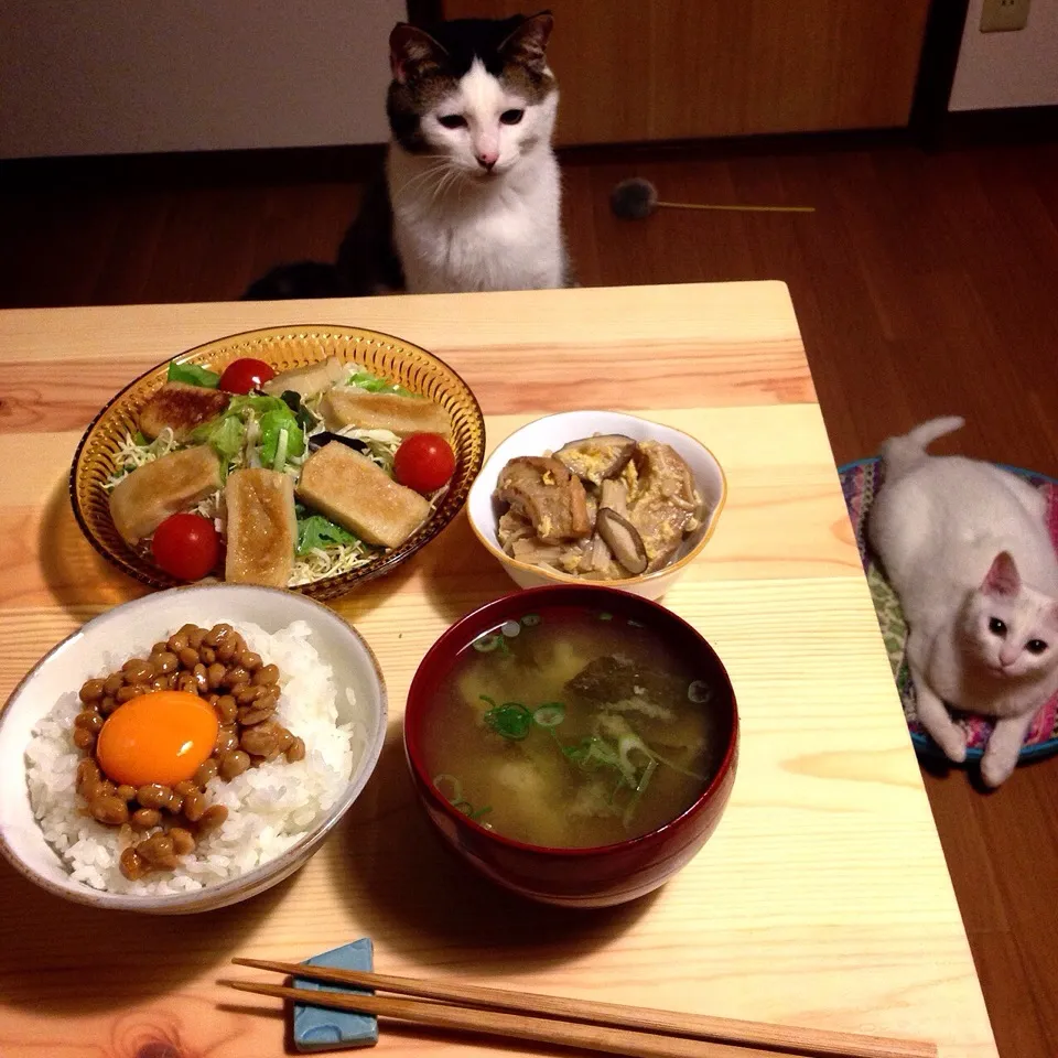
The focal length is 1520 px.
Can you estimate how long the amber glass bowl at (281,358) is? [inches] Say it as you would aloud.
Seven inches
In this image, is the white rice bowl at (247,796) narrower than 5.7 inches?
Yes
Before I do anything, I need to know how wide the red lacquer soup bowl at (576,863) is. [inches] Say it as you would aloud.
Four inches
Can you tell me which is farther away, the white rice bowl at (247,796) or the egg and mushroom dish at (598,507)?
The egg and mushroom dish
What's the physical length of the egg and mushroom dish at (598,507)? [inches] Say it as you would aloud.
Three inches
